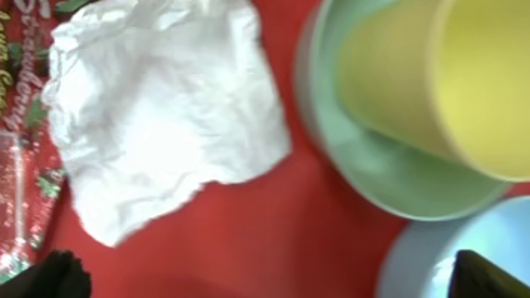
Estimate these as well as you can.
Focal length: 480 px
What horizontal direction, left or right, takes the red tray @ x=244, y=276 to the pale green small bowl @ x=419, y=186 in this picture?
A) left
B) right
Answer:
B
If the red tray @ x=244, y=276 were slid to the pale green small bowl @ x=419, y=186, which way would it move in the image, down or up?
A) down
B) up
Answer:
B
